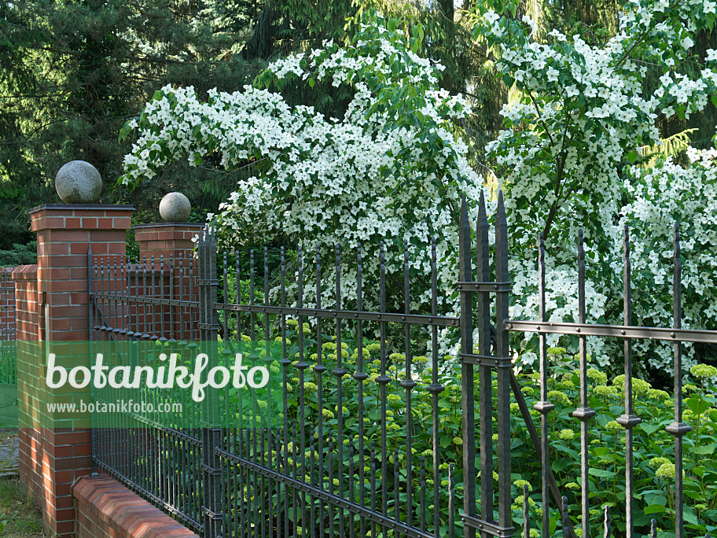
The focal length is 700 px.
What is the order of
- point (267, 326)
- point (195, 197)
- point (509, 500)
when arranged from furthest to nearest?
point (195, 197) → point (267, 326) → point (509, 500)

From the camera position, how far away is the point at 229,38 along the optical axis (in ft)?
55.0

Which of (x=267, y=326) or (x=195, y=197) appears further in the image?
(x=195, y=197)

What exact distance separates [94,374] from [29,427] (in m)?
1.14

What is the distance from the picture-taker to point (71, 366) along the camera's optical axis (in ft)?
17.0

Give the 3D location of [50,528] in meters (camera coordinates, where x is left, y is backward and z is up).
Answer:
(2.30, -5.28, -1.94)

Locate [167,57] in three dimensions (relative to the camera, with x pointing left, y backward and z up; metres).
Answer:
(4.66, -17.18, 5.16)

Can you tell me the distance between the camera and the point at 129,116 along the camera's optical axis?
16443mm

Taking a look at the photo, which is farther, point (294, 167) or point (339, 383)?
point (294, 167)

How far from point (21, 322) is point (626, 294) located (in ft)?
18.5

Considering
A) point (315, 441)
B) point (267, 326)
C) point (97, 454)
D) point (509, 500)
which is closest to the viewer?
point (509, 500)

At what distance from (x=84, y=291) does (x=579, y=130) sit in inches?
147

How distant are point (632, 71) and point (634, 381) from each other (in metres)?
2.64

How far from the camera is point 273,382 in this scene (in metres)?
4.58

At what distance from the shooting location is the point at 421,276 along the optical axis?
548 cm

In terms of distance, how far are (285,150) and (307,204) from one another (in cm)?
57

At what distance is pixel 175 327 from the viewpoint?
5.91 m

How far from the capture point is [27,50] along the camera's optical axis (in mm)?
16502

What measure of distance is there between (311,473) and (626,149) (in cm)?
339

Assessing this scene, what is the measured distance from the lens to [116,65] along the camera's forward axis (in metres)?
16.6

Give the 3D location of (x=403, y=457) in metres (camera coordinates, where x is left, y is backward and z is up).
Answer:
(-0.22, -3.40, -0.92)

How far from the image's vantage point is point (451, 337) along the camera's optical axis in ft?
13.2

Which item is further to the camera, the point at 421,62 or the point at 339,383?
the point at 421,62
